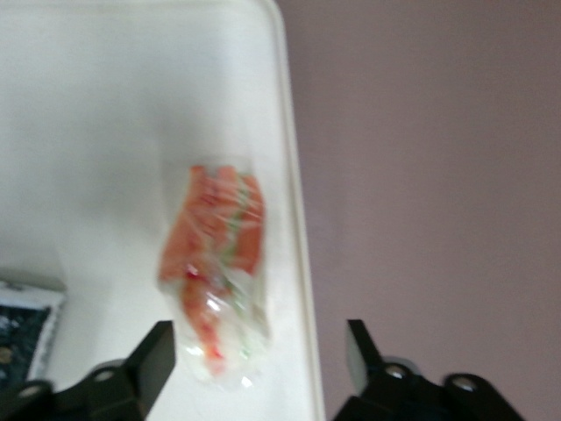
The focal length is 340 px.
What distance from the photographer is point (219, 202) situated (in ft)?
0.707

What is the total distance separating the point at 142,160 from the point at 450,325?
281mm

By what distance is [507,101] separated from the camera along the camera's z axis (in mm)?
278

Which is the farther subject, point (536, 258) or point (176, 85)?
point (536, 258)

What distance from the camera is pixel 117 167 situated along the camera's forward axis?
0.228 metres

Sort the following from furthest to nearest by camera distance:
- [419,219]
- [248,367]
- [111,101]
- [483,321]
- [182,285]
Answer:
1. [483,321]
2. [419,219]
3. [248,367]
4. [111,101]
5. [182,285]

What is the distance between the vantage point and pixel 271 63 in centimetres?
24.0

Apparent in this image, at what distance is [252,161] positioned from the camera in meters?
0.244

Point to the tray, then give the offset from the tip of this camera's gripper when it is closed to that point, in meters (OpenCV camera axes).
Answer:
(105, 132), offset (-0.110, -0.106, 0.070)

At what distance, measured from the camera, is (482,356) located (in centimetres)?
29.9

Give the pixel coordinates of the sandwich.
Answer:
(215,263)

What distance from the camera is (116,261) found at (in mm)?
234

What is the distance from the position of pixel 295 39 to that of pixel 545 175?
9.60 inches

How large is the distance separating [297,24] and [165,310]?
227mm

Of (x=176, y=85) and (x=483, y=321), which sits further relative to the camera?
(x=483, y=321)

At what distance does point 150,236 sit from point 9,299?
87mm

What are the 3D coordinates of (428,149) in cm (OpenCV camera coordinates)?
(11.5, -4.9, 26.9)

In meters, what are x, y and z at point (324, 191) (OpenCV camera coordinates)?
(0.031, -0.015, 0.257)

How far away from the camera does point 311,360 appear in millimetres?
268
